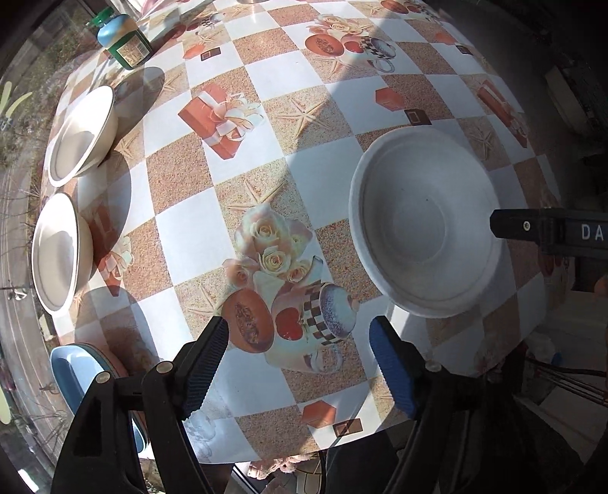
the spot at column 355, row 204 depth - 130mm
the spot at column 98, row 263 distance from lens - 183mm
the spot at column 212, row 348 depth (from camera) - 90mm
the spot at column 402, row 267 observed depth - 169mm
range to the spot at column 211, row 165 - 181mm
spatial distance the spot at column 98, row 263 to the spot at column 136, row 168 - 109mm
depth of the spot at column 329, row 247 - 176mm
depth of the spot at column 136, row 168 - 183mm
